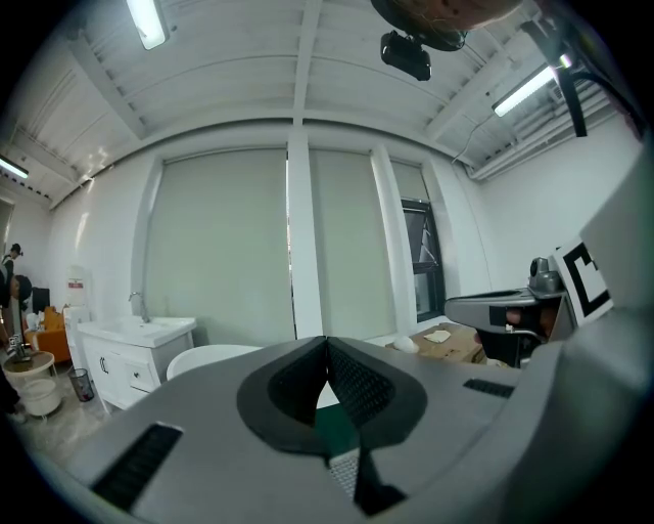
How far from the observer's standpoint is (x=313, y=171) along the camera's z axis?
1.526 m

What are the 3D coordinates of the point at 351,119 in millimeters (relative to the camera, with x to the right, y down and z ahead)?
(260, -1580, 1346)

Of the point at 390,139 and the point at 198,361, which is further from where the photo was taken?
the point at 390,139

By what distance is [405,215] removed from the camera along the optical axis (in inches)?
75.23

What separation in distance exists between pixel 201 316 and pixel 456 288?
2756 millimetres

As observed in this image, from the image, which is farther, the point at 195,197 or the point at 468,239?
the point at 468,239

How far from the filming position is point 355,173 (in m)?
1.638

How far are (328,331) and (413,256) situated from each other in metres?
1.435

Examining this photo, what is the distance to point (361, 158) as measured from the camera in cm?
170.0

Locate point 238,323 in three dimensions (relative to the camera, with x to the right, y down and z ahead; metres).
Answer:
(-0.765, 0.535, 1.177)

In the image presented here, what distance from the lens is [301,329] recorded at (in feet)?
3.774

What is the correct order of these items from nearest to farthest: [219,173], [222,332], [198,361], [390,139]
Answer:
[198,361], [222,332], [219,173], [390,139]

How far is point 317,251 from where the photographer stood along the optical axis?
141.8 centimetres

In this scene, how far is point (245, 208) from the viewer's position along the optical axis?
131.7 centimetres

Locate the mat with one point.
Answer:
[345,470]

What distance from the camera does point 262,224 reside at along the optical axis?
4.372 feet

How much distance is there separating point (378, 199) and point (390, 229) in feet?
1.354

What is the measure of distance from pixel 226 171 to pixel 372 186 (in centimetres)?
161.9
